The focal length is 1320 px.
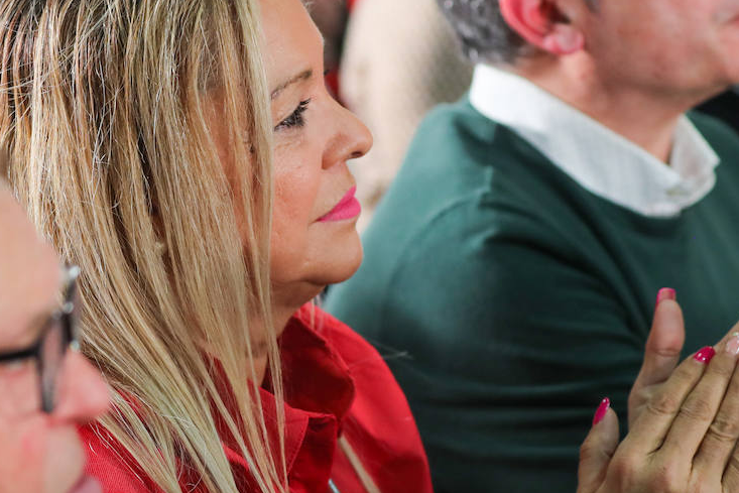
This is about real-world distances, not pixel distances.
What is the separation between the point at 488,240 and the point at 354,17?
56.9 inches

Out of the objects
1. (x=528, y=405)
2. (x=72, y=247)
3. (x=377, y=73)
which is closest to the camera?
(x=72, y=247)

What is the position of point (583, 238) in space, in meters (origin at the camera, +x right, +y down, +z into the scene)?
(0.26, -0.01, 1.62)

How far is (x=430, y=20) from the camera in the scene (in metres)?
2.62

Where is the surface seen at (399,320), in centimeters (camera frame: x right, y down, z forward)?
(4, 9, 161)

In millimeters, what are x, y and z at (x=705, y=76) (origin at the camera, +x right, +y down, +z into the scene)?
(440, -223, 1746)

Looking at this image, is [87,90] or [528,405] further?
[528,405]

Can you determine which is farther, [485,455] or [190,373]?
[485,455]

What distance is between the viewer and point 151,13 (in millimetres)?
1150

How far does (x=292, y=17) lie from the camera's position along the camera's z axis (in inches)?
48.9

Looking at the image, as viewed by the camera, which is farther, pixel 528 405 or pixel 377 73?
pixel 377 73

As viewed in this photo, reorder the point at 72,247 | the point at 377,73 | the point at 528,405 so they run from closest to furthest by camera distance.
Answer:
the point at 72,247, the point at 528,405, the point at 377,73

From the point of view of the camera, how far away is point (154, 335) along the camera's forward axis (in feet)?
3.71

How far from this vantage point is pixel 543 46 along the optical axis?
5.78 ft

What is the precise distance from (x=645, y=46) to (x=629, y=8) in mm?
54

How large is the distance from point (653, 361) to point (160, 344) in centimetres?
50

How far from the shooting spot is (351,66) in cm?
287

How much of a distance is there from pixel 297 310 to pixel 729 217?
2.74ft

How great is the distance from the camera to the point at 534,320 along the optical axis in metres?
1.54

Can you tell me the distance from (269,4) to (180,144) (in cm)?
17

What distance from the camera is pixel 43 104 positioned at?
114 cm

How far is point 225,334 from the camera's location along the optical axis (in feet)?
3.81

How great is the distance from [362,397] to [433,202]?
0.32 meters
